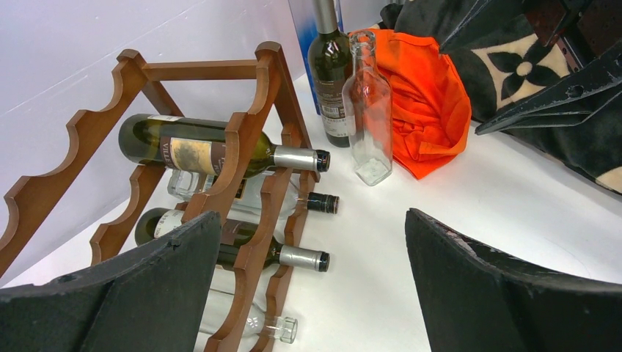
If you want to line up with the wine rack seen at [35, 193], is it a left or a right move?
left
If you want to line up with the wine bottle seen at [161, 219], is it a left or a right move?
left
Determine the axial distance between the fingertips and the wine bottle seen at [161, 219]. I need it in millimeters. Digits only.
169
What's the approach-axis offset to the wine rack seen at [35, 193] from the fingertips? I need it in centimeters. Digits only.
11.1
